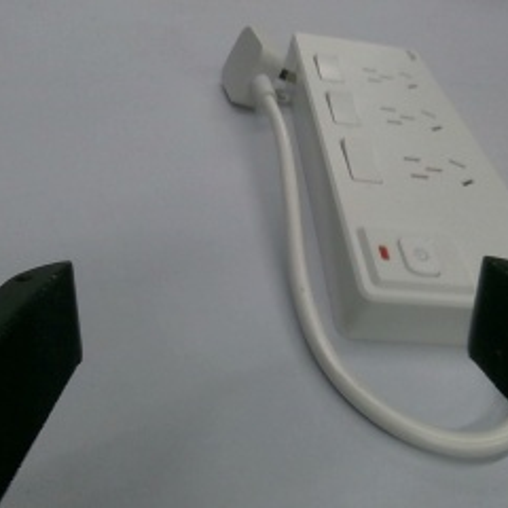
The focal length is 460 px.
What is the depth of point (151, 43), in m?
0.31
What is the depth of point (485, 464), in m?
0.14
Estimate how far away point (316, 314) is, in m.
0.17
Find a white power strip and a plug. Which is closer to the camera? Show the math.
White power strip: at (418, 212), depth ≈ 18.5 cm
Plug: at (252, 60), depth ≈ 24.8 cm
Depths: 18.5 < 24.8
Closer: white power strip
